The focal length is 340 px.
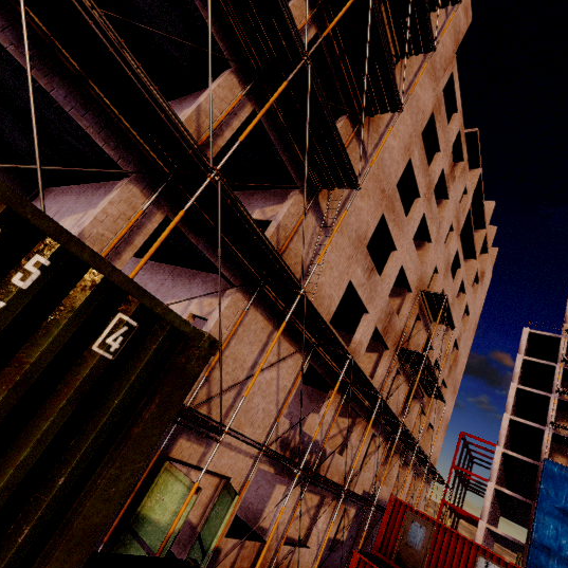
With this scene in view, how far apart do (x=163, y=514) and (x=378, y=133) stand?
15.2 m

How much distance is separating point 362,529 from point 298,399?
1321 centimetres

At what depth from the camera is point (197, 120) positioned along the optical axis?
7.89m

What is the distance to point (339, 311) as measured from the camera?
63.6 feet

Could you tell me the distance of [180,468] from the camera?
12.3 metres

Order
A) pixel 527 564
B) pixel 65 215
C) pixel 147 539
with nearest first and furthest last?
pixel 147 539, pixel 65 215, pixel 527 564

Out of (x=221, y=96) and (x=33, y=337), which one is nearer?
(x=33, y=337)

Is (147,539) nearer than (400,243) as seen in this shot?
Yes

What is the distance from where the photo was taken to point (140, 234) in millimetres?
7277

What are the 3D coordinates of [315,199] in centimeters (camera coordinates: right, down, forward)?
(112, -300, 1186)

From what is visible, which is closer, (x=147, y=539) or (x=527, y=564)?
(x=147, y=539)

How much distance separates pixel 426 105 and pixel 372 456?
779 inches

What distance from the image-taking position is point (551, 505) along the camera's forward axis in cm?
3345

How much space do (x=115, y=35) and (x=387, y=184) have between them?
1344cm

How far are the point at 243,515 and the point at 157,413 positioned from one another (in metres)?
19.8

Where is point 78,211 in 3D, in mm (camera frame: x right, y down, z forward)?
(-5270, -1890, 8654)

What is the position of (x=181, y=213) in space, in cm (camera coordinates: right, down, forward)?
(-182, -127, 600)

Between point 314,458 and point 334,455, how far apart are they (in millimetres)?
1841

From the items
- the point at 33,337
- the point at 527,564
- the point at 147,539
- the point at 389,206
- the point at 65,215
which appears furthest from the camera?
the point at 527,564

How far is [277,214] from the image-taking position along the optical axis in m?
10.9

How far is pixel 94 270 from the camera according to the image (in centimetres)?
178

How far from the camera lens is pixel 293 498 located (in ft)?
44.9

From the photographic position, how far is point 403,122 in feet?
53.5
